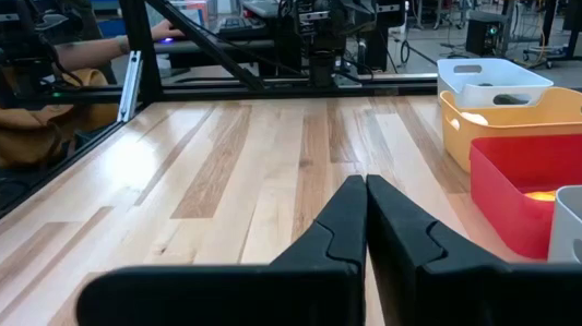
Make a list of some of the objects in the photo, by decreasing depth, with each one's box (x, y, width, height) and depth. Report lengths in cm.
black computer tower: [466, 19, 35, 38]; 449.1 cm
black keyboard: [217, 16, 52, 24]; 106.1 cm
white plastic bin: [438, 59, 116, 49]; 71.9 cm
yellow object: [525, 191, 31, 11]; 36.5 cm

